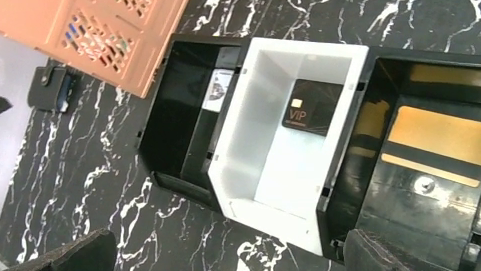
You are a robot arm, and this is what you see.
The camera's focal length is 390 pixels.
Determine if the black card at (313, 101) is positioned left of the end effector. no
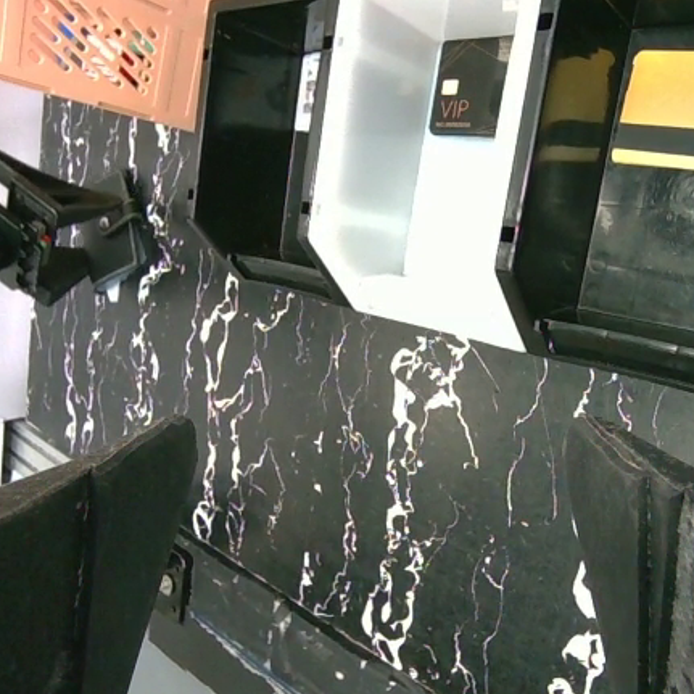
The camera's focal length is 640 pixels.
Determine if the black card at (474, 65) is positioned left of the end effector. no
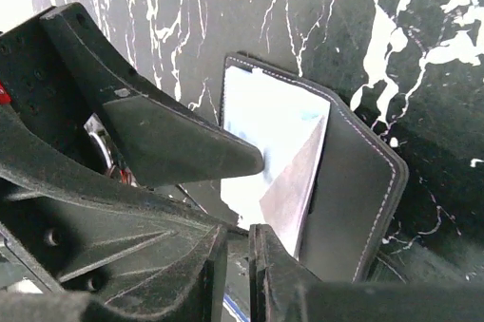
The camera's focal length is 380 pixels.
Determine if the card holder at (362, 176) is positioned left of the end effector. no
